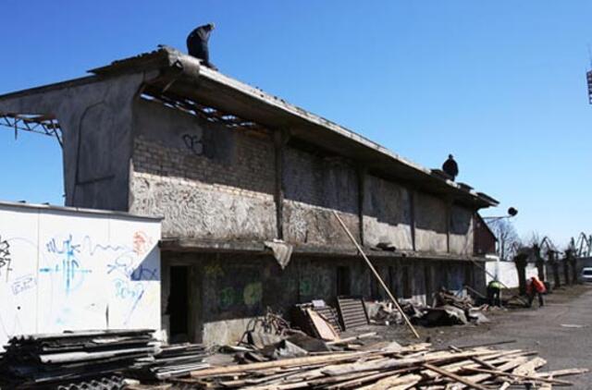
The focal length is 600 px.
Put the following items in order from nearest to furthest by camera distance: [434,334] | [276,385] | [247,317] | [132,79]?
[276,385], [132,79], [247,317], [434,334]

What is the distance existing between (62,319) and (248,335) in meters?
5.24

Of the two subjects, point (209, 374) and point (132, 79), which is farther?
point (132, 79)

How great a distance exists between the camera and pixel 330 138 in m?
17.6

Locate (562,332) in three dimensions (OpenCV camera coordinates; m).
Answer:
(8.00, 4.12, 18.05)

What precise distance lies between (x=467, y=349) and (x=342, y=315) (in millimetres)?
5969

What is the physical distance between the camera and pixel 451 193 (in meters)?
29.9

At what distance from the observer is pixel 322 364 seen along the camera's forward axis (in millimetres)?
10328

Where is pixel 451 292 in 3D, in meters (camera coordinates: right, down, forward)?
(7.49, 4.69, 28.92)

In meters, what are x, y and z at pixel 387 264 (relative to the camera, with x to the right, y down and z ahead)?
(3.47, 2.66, 22.94)

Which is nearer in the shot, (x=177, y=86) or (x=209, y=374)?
(x=209, y=374)

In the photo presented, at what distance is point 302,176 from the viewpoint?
1756cm

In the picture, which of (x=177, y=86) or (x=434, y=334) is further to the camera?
(x=434, y=334)

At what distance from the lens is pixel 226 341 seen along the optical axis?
13742 mm

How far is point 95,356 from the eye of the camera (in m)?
8.45

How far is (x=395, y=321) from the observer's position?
20.3m

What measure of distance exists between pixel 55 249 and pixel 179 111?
455cm

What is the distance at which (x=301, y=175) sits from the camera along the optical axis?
17.5m

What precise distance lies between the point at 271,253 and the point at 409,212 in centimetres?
1246

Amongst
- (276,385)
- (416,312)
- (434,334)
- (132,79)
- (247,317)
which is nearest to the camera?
(276,385)

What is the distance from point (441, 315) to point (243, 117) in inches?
400

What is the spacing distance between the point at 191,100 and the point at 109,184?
9.15 ft

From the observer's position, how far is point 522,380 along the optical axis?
959 centimetres
